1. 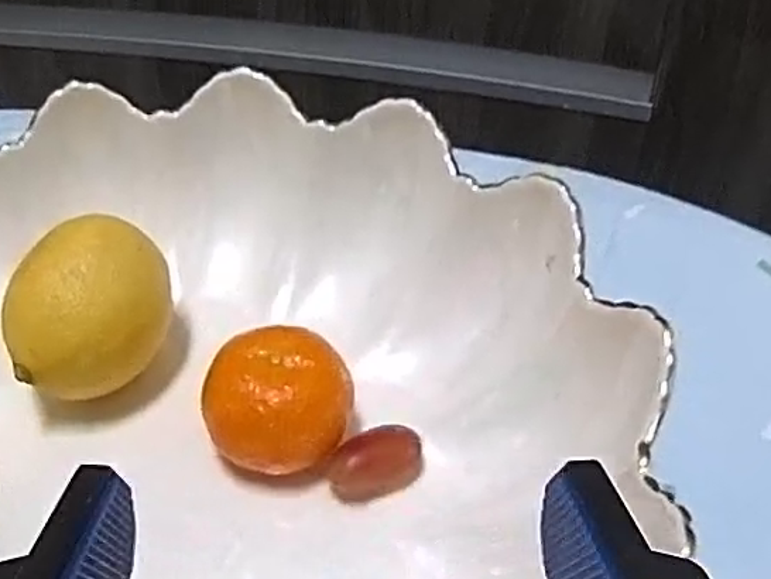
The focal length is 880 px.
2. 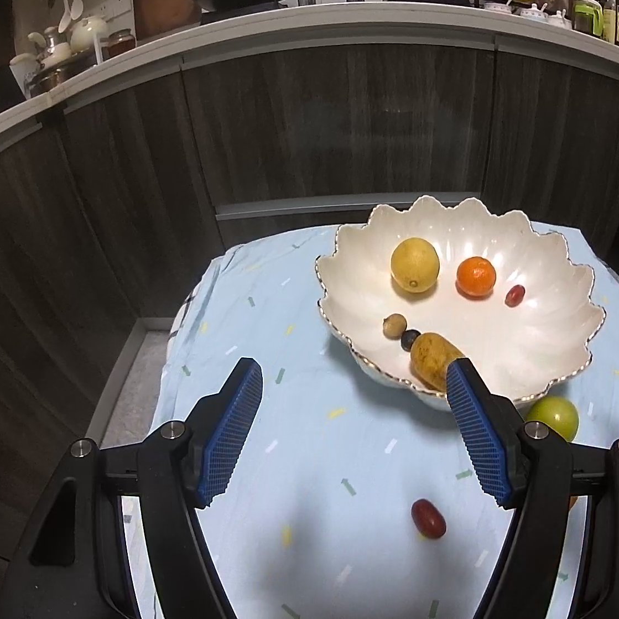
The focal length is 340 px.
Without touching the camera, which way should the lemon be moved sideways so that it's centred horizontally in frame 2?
Left.
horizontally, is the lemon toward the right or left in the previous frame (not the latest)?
Left.
